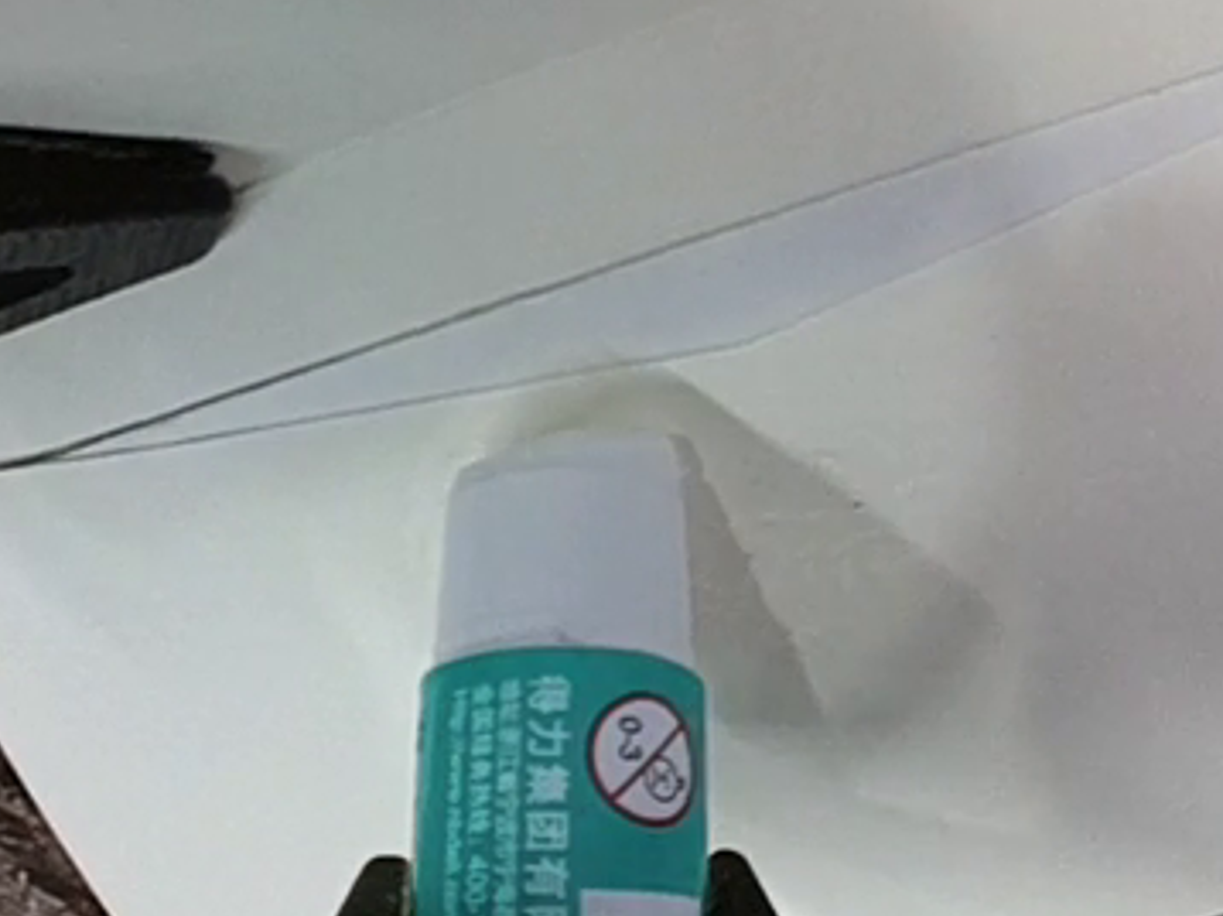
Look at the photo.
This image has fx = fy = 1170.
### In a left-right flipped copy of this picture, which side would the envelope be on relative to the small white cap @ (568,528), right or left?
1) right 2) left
2

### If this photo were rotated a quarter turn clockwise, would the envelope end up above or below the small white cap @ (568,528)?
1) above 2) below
2

